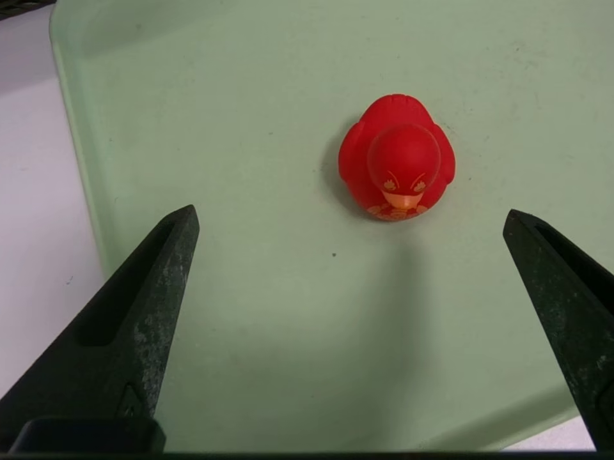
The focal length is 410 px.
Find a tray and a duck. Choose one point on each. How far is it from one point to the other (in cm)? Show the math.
Tray: at (549, 96), depth ~ 19.3 cm
Duck: at (396, 166), depth ~ 14.0 cm
Offset across the image ~ 9.2 cm
Depth offset = 19.3 - 14.0 = 5.3 cm
Total distance = sqrt(offset across the image**2 + depth offset**2) = sqrt(9.2**2 + 5.3**2) = 10.6 cm
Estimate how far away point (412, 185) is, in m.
0.142
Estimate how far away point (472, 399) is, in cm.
15.4
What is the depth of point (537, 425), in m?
0.147
